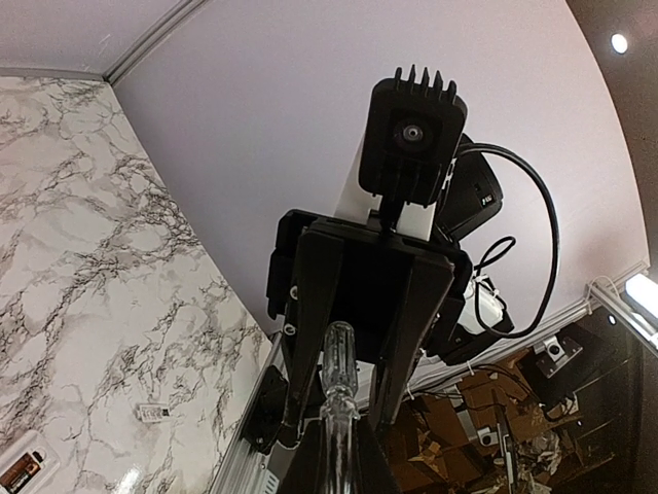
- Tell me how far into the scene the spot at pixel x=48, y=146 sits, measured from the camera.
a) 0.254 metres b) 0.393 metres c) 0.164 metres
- b) 0.393 metres
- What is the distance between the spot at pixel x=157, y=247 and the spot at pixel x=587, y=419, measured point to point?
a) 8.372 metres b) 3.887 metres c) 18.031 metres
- b) 3.887 metres
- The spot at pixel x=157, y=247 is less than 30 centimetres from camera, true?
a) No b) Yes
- a) No
